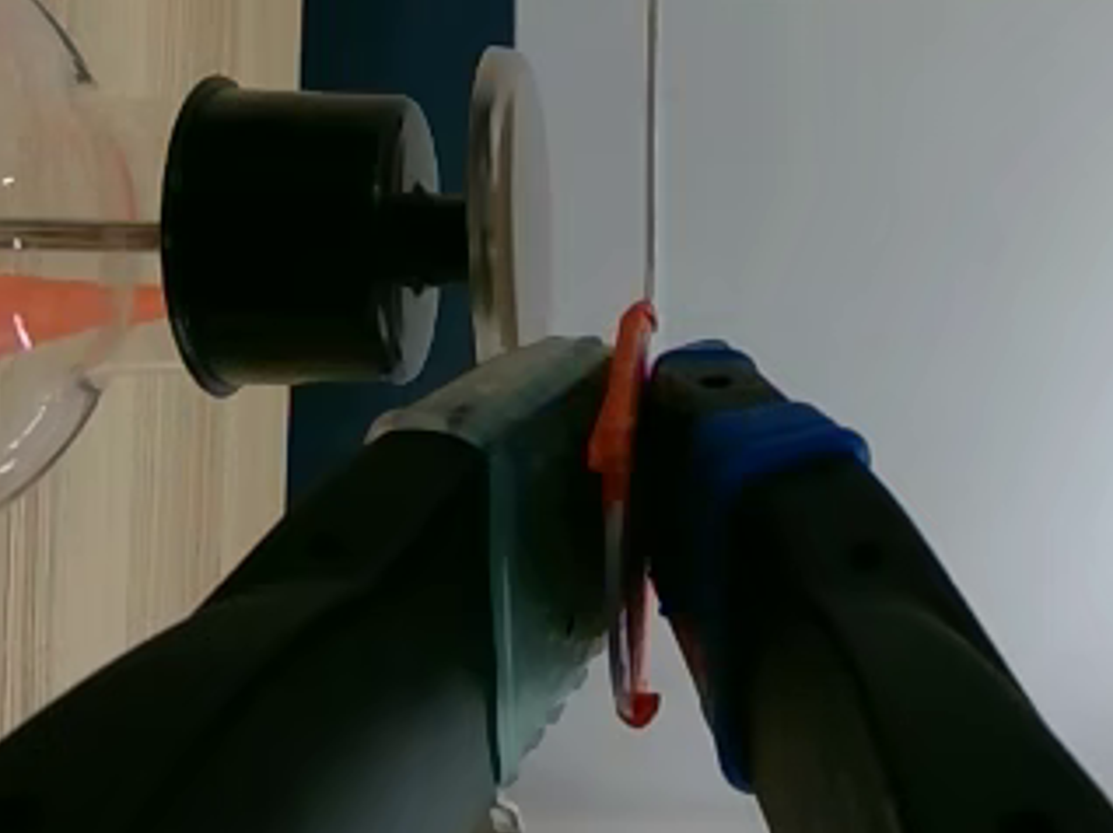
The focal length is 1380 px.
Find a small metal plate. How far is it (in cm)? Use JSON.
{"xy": [505, 204], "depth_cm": 15.7}
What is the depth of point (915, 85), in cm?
129.8
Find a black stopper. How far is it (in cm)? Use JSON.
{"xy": [306, 239], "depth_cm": 16.1}
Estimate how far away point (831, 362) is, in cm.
159.3
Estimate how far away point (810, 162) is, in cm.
136.8
